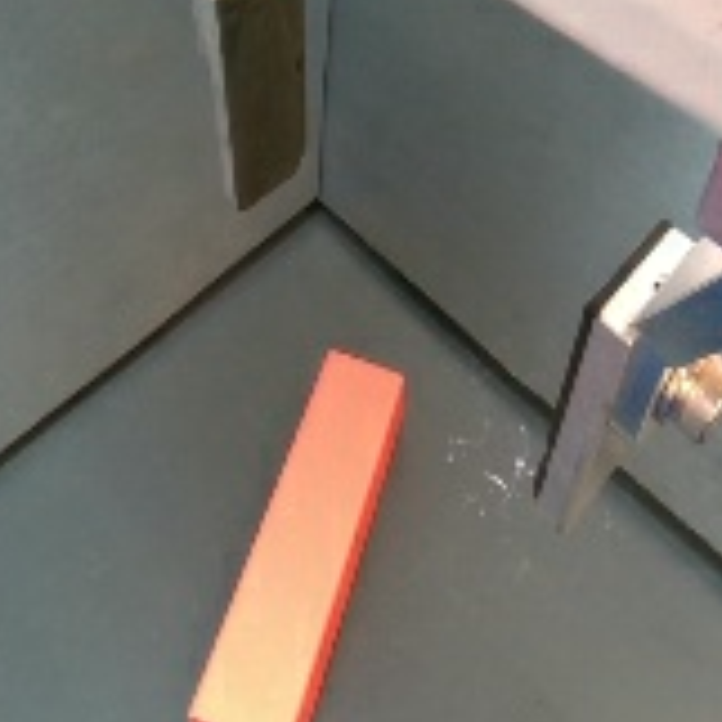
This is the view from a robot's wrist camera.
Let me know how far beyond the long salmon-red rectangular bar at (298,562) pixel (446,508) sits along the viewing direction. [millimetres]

46 mm.

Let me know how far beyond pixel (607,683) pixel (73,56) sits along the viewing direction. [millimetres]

72 mm.

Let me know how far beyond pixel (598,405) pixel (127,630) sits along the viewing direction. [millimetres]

187 mm.

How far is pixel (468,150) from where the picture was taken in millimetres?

390 mm.

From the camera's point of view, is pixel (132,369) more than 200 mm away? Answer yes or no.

Yes.

